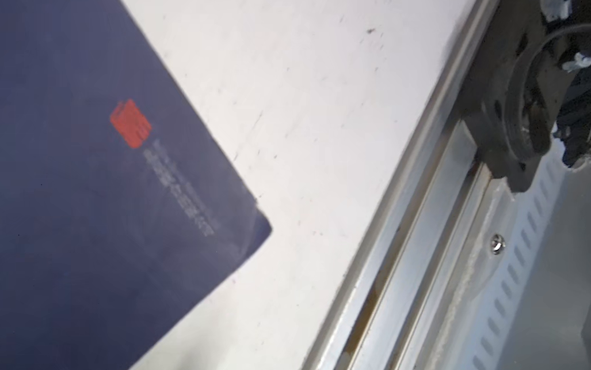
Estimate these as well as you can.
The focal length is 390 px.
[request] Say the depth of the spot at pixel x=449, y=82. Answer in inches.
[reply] 8.2 in
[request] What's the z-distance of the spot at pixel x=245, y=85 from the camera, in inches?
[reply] 5.0 in
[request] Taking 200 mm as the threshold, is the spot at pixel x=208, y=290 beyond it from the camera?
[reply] no
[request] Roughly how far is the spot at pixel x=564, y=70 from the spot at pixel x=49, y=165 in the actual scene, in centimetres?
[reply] 26.1 cm
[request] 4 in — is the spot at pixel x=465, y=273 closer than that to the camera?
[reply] no
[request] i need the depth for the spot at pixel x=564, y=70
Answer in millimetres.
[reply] 250 mm
